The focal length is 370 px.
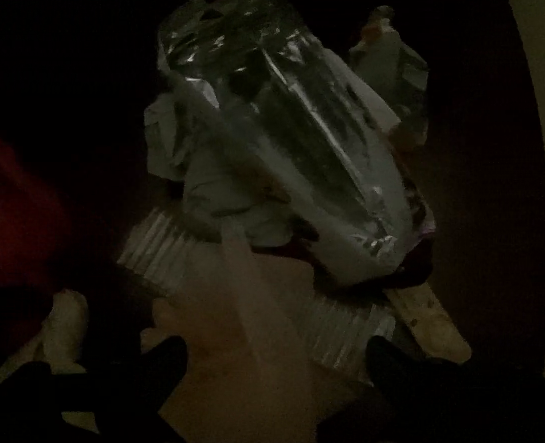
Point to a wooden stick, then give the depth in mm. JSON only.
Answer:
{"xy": [430, 320], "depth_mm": 218}

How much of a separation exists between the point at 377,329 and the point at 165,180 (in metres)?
0.174

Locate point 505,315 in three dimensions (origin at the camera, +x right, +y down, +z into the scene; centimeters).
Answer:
(16.3, 6.3, 22.0)

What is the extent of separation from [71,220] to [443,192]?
10.67 inches

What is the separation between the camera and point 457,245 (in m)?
0.242

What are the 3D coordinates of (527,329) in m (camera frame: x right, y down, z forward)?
(0.180, 0.073, 0.214)

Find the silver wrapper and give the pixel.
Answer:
(288, 154)

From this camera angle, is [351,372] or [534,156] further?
[534,156]

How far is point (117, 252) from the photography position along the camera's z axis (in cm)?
24.4

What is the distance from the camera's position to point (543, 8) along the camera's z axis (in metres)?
0.230

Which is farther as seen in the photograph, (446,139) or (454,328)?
(446,139)

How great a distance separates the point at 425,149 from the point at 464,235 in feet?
0.235

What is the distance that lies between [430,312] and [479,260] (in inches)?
2.28

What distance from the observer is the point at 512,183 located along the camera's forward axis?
0.830 ft

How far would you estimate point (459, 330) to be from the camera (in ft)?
0.729

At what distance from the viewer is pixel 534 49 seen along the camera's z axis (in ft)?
0.835

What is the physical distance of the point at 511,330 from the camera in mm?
216

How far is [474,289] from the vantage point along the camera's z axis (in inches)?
9.06
